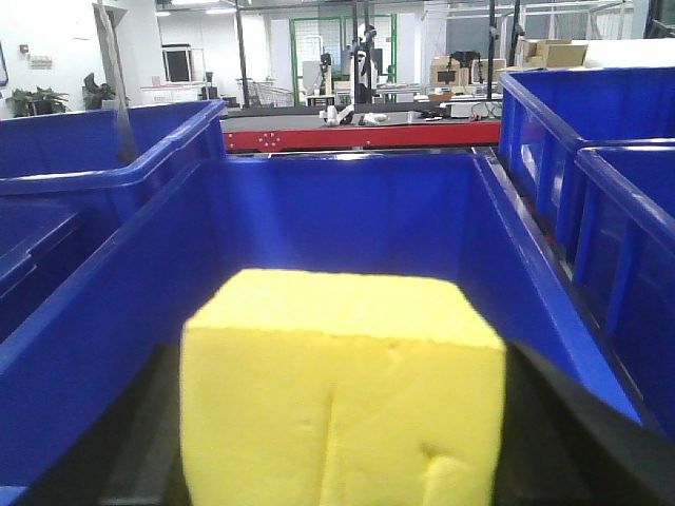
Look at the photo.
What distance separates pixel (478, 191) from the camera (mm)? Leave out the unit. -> 548
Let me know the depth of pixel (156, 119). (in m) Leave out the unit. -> 0.805
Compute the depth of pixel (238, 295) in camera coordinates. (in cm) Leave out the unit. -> 8.9
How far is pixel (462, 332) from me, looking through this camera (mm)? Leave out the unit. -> 82
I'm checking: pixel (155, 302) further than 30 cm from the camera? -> yes
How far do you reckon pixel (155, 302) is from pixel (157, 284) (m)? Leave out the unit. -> 0.017
